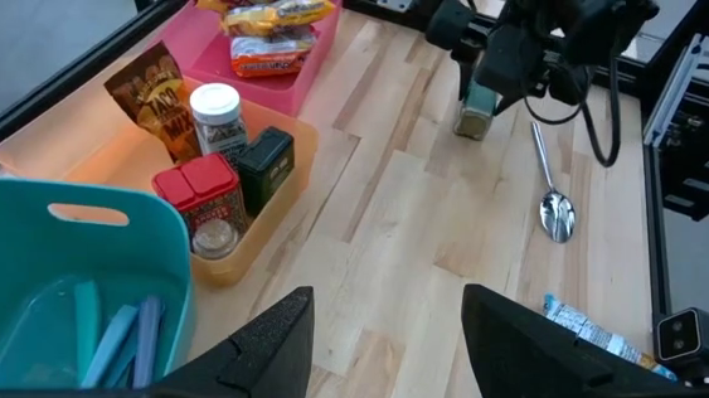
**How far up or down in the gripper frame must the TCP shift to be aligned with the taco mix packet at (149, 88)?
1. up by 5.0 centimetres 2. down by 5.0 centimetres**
1

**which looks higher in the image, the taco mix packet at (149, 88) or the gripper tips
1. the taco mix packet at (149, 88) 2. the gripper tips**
1

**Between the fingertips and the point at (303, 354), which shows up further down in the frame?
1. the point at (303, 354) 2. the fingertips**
1

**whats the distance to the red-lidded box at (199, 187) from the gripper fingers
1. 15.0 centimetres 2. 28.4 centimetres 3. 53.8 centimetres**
2

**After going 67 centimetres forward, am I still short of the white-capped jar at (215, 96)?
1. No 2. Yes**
1

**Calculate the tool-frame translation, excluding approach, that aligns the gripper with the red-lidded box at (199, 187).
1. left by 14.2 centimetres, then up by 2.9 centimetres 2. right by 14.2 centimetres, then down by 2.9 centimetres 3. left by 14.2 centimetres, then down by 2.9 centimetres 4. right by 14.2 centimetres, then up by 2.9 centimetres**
3

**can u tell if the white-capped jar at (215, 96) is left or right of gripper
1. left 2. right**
1

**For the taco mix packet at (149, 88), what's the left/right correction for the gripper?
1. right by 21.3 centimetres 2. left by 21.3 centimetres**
2

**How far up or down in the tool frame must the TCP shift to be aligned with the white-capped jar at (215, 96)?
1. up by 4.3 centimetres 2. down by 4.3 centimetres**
1

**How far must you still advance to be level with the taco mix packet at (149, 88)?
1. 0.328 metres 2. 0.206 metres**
1

